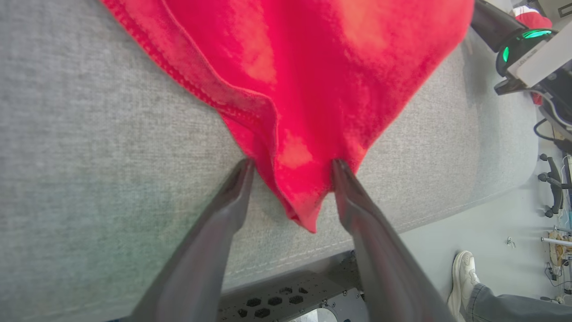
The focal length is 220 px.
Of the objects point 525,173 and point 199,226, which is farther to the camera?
point 525,173

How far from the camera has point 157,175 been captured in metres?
0.08

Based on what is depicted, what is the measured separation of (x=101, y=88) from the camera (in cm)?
6.9

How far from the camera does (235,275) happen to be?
3.84 inches

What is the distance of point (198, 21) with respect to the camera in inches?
3.03

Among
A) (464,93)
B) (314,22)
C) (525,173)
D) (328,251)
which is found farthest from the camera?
(525,173)

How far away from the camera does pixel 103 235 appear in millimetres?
71

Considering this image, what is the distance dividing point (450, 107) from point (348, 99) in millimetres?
134

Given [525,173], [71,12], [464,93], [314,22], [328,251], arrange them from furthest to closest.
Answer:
[525,173]
[464,93]
[328,251]
[314,22]
[71,12]

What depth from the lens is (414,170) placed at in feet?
0.53

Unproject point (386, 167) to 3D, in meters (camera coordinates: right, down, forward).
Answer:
(0.067, 0.009, 0.144)

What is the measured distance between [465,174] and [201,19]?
25.5cm

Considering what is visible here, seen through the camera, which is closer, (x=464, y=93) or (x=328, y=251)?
(x=328, y=251)

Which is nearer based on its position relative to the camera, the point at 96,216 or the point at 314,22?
the point at 96,216

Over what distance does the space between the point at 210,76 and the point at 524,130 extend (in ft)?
1.53

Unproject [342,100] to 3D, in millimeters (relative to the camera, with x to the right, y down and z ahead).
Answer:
(28, -26, 106)

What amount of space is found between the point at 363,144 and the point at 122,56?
10.9cm

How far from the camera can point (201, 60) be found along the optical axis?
8.0 centimetres

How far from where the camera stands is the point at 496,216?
1129 millimetres

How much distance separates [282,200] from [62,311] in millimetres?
88

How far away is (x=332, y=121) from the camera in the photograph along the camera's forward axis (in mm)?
108

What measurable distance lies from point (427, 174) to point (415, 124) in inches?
1.77

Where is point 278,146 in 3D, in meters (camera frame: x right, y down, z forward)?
(-0.003, -0.003, 0.098)
